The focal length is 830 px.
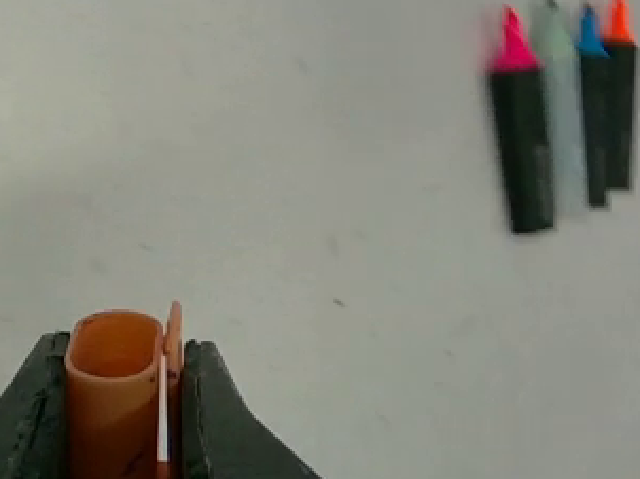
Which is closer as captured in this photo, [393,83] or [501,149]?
[393,83]

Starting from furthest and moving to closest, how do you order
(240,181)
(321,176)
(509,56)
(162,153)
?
1. (509,56)
2. (321,176)
3. (240,181)
4. (162,153)

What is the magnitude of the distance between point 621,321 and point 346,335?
210mm

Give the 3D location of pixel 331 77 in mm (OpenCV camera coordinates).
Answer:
(4, -60, 307)

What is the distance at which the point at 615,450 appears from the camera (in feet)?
1.463

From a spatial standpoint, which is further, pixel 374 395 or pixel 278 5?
pixel 374 395

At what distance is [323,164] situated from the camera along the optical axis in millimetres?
301

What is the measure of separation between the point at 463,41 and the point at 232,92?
0.450ft

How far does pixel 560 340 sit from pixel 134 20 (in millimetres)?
264

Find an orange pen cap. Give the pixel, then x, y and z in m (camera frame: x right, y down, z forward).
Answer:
(113, 446), at (-0.029, 0.029, 0.113)

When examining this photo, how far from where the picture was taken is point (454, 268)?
1.165 ft

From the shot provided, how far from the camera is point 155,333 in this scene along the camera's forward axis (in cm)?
13.1

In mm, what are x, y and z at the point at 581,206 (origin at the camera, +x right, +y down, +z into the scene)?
(128, -17, 433)

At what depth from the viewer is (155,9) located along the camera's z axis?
0.822ft

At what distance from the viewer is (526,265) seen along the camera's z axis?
0.394 metres

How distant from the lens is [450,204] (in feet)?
1.164

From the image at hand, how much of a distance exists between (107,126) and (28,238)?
1.65 inches

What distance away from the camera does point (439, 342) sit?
34.5cm
